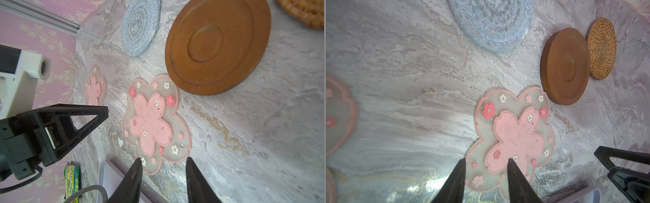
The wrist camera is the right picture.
How far is the rattan coaster located at (601,48) displaced sideways from the gripper fingers? In mm, please. Return JSON. Positive means right. -> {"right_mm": 228}
Wrist camera view: which way, up or down, to aim the gripper at the rattan coaster located at (601,48)? Return JSON. -> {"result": "up"}
How far ahead of your fingertips is the rattan coaster located at (601,48), counting only the way the gripper faces? In mm, please. Return JSON. -> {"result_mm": 175}
